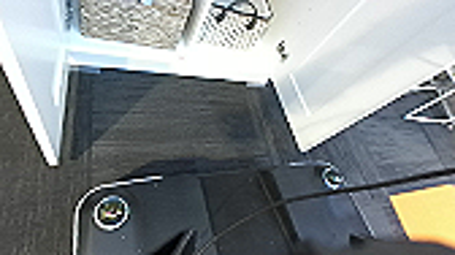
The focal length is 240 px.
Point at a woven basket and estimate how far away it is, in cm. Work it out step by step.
Pixel: (131, 20)
Endpoints: (82, 24), (182, 24)
Size in the image = 182 − 82 = 100 px
True size ≈ 30.3 cm
Depth = focal length × true size / size in the image = 240 × 30.3 / 100 = 72.7 cm
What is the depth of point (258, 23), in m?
0.951
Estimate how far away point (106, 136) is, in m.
0.752
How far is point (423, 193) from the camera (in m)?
1.079
